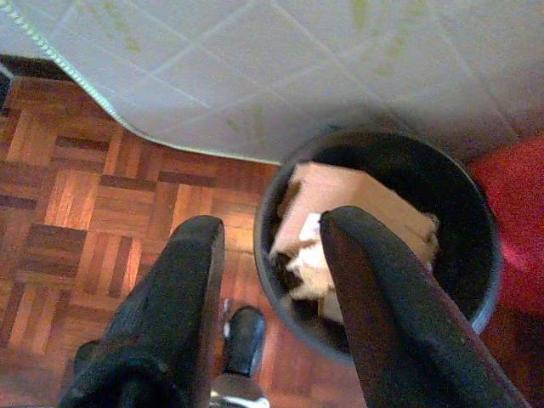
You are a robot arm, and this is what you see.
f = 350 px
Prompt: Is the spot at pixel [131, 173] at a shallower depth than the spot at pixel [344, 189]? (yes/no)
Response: No.

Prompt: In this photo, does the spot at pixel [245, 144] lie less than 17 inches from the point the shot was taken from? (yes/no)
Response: No.

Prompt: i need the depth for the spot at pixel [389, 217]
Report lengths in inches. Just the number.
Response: 18.0

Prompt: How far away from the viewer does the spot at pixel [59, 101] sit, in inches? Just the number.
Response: 30.8

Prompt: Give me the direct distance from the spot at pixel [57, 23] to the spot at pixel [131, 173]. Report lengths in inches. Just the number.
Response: 14.3

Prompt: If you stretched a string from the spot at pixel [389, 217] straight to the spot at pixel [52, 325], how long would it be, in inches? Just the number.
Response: 26.9

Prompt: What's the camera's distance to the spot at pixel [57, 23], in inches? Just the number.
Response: 16.4

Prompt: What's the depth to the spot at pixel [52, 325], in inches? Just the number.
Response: 27.2

